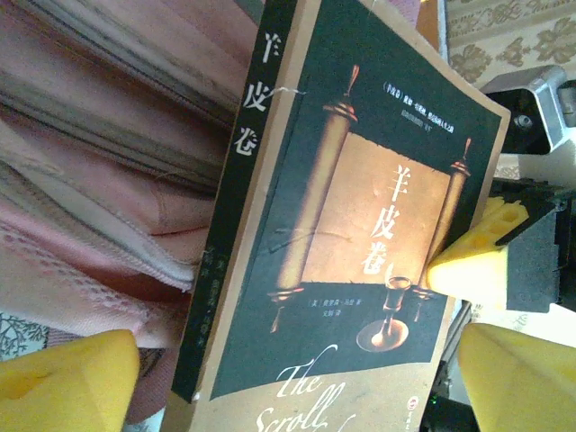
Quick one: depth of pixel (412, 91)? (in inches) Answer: 5.3 in
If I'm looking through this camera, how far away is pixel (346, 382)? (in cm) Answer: 15.2 cm
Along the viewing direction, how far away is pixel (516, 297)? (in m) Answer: 0.174 m
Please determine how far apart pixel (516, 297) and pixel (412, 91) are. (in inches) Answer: 4.6 in
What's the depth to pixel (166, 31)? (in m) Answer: 0.121 m
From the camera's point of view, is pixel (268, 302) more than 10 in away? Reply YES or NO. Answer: NO
